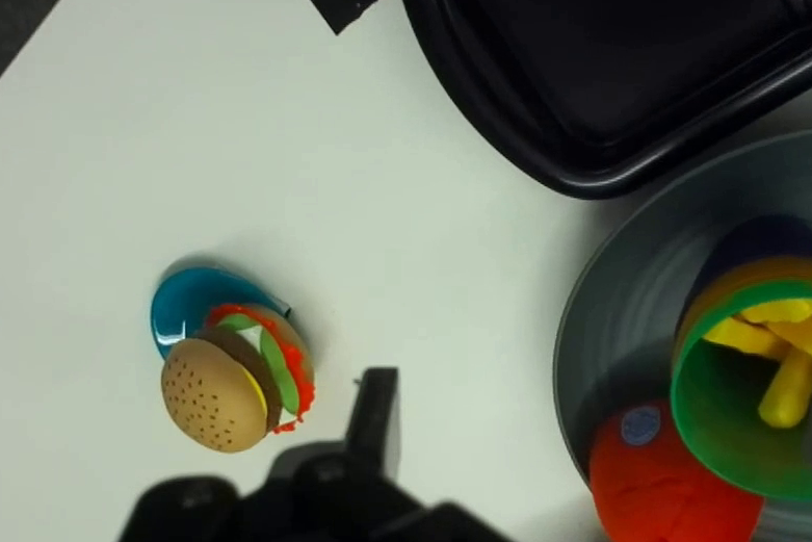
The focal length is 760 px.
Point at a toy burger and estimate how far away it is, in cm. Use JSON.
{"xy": [214, 392], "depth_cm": 39.6}
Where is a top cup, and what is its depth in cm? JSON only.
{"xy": [737, 445], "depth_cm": 27.3}
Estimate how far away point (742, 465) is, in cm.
26.7
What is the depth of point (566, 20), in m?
0.33
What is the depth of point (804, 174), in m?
0.32
